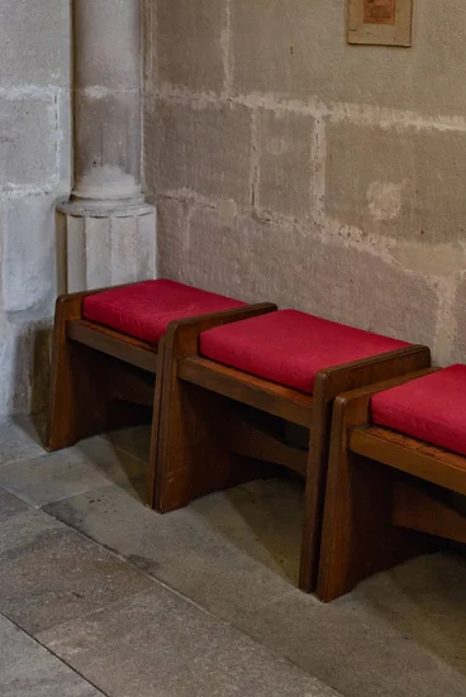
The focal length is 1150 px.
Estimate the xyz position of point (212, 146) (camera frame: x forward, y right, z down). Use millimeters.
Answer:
(3863, -70, -683)

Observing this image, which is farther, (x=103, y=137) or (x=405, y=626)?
(x=103, y=137)

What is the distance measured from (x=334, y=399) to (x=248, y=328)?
0.56 meters

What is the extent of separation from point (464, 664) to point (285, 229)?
61.4 inches

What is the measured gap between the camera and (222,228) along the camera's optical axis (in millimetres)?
3899

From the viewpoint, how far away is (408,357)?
314cm

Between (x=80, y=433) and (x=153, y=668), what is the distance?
150 cm

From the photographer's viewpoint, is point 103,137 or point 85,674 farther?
point 103,137

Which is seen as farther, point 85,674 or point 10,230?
point 10,230

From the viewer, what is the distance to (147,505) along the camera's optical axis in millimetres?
3494

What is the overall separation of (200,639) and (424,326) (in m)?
1.15

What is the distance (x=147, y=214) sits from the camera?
412 cm

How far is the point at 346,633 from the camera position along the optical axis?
279 centimetres

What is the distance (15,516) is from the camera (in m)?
3.38

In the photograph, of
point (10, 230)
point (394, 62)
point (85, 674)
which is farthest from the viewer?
point (10, 230)

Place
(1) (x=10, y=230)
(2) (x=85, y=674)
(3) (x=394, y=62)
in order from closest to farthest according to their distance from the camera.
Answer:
(2) (x=85, y=674)
(3) (x=394, y=62)
(1) (x=10, y=230)

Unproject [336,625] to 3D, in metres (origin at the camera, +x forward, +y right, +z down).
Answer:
(2.82, 0.25, 0.68)

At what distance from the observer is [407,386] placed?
289 centimetres

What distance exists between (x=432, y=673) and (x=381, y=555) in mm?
500

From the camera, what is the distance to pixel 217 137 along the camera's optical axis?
3837 millimetres

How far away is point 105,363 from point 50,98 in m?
0.95

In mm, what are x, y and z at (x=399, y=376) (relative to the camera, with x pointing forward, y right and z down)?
(3105, 451, 76)

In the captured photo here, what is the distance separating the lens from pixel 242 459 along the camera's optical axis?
3644 millimetres
